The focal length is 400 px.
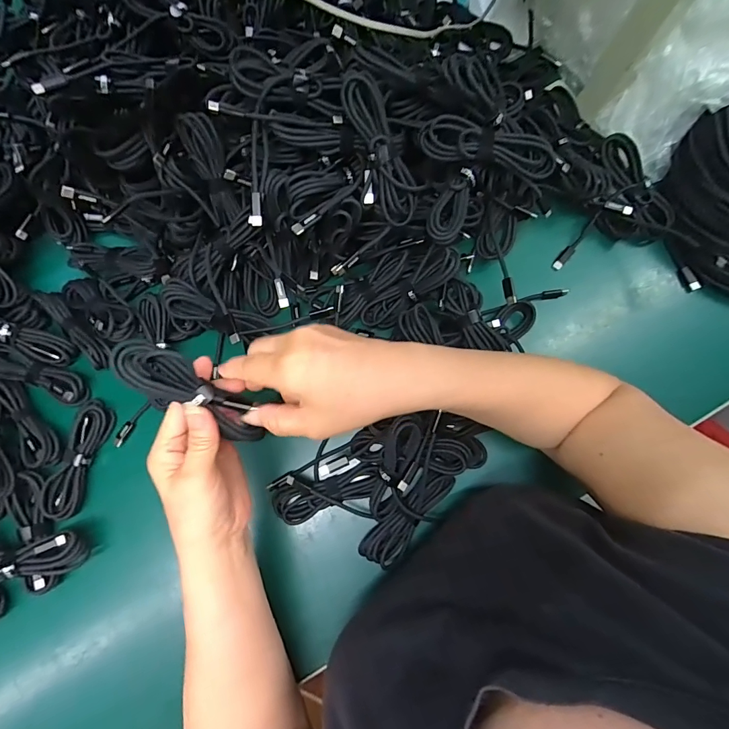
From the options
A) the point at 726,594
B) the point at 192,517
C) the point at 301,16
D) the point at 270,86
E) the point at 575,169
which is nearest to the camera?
the point at 726,594

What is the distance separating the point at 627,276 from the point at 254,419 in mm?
423

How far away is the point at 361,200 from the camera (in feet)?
1.13

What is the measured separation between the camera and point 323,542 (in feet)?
1.27

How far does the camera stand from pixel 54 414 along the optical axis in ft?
1.36

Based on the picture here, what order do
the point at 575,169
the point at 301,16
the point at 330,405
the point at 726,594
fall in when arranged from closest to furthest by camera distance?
the point at 726,594, the point at 330,405, the point at 575,169, the point at 301,16

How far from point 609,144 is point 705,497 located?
342mm

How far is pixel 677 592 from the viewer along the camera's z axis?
7.12 inches

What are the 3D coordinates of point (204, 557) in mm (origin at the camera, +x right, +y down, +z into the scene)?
(-115, 139, 286)

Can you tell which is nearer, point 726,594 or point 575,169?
point 726,594

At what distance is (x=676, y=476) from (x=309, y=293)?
1.115 ft

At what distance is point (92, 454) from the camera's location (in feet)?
1.32

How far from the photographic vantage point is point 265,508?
0.42 meters

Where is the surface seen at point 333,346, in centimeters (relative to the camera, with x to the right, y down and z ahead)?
(-2.0, -1.2, 24.9)

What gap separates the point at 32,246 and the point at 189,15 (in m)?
0.29

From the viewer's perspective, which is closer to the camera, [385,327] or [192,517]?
[192,517]

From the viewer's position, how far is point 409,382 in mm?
263

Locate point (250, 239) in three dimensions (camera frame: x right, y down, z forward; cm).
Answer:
(-10.6, -11.6, 37.0)

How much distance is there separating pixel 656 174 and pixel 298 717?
623mm

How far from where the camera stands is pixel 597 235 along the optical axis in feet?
1.39

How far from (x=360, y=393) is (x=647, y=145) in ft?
1.33

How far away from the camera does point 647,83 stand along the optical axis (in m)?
0.37

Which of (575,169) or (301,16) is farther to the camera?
(301,16)
